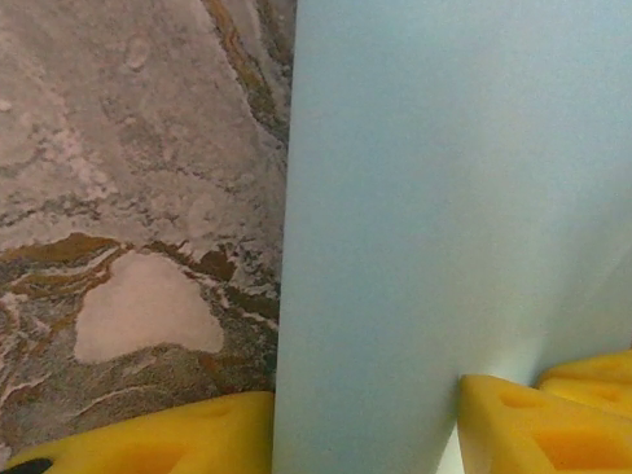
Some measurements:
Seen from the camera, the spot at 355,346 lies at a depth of 8.3 centimetres.
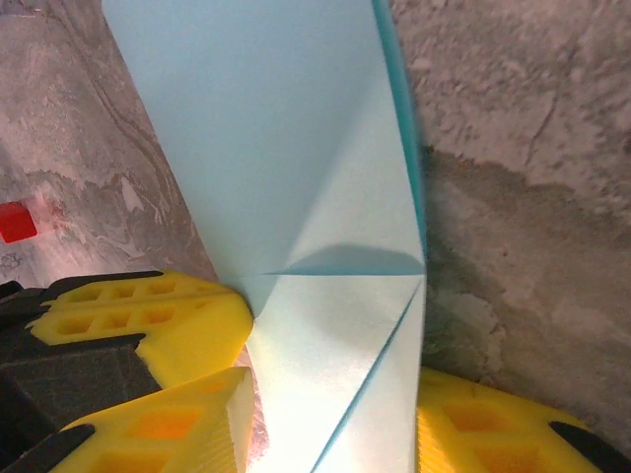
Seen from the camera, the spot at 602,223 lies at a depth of 5.6 centimetres.
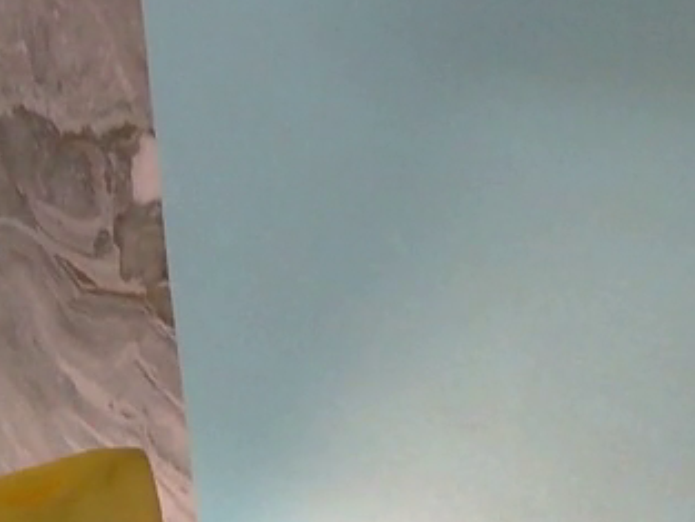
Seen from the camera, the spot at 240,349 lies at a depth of 20.7 centimetres.
